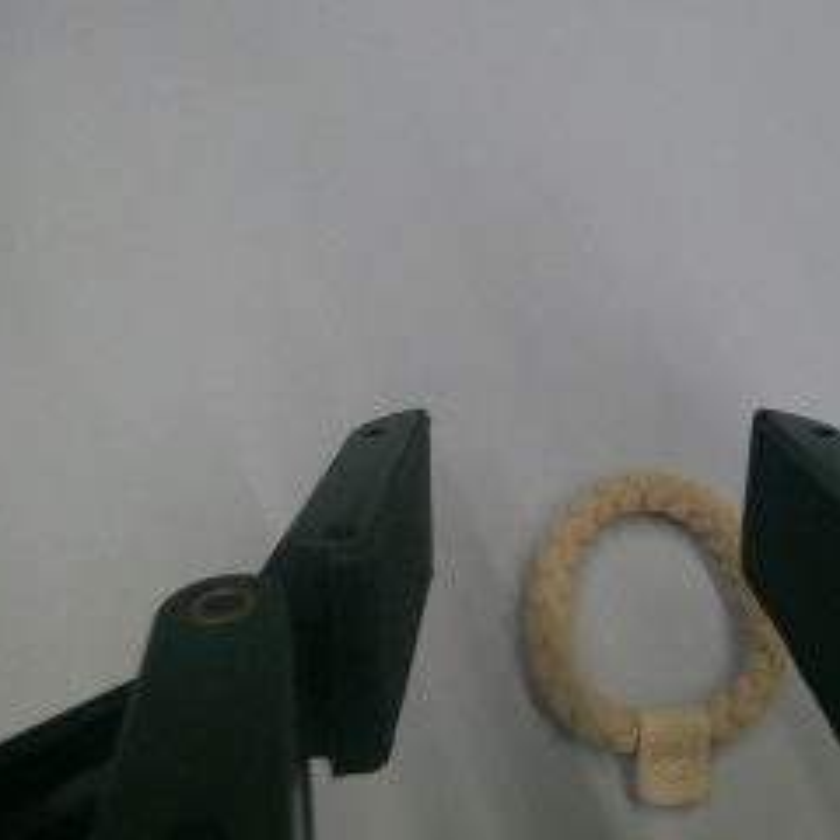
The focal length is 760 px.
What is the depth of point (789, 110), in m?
0.22
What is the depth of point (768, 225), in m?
0.20
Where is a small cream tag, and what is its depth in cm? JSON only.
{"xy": [673, 761], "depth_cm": 14.3}
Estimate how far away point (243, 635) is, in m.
0.06
